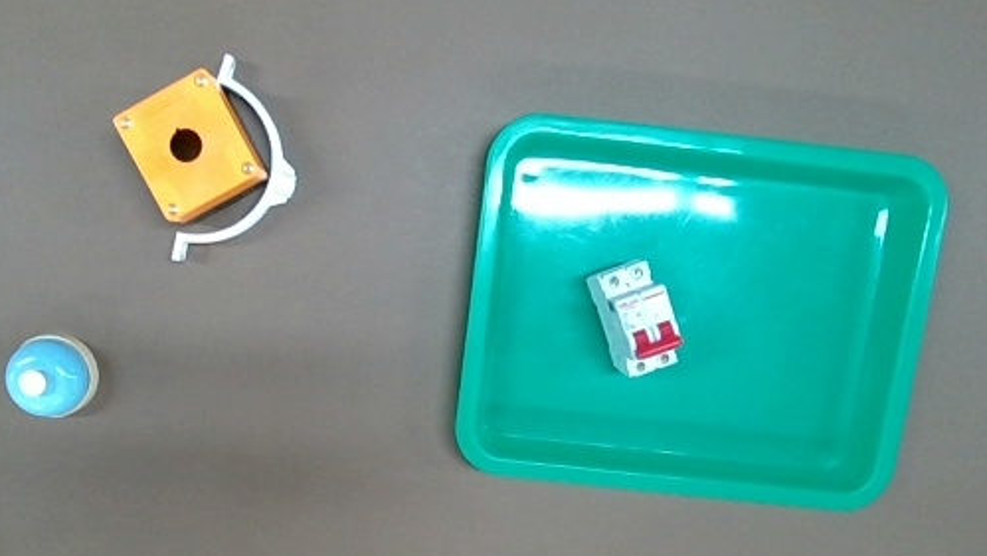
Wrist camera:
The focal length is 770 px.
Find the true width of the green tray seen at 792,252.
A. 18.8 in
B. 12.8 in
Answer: B. 12.8 in
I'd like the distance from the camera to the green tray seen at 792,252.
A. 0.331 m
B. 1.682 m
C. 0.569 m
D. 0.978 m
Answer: C. 0.569 m
